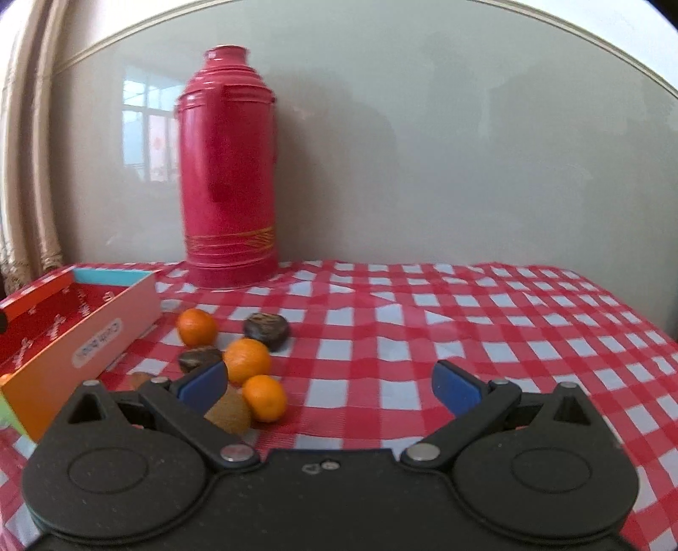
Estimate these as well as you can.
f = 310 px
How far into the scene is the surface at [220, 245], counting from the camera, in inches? Along the camera's viewing axis, the surface at [220, 245] is 16.6 inches out.
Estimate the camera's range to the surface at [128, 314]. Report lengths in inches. From where the picture was taken, the surface at [128, 314] is about 11.3 inches away.
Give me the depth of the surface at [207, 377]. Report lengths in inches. The surface at [207, 377] lies at roughly 4.3 inches from the camera.
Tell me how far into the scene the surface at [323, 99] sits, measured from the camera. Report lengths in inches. Measured from the camera, the surface at [323, 99] is 18.9 inches away.
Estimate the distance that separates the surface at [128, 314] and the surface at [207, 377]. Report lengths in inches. Measured in 3D, the distance from the surface at [128, 314] to the surface at [207, 377] is 9.6 inches.
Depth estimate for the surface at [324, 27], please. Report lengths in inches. The surface at [324, 27] appears at a camera distance of 16.8 inches.
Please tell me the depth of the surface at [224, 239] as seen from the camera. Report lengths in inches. From the look of it, the surface at [224, 239] is 16.5 inches from the camera.
